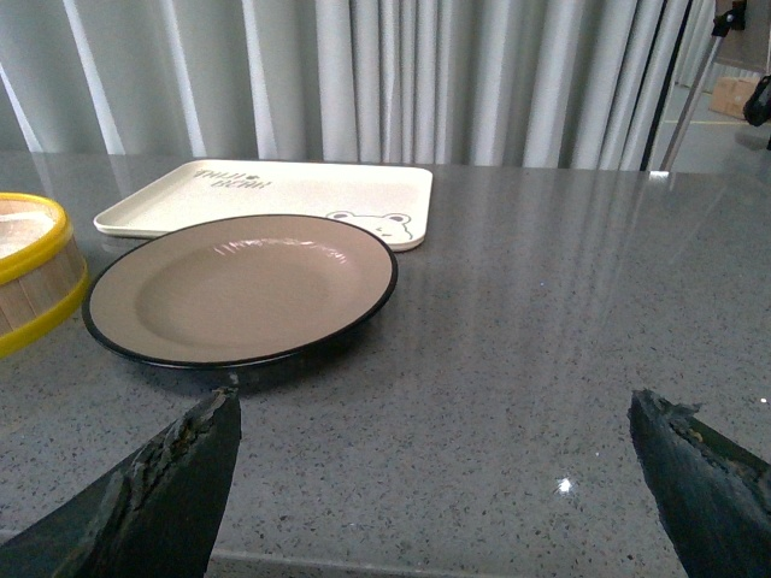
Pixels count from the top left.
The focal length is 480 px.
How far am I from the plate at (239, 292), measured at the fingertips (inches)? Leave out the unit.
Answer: 12.6
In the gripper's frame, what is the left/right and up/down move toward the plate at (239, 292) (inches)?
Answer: left by 5.1, then down by 4.9
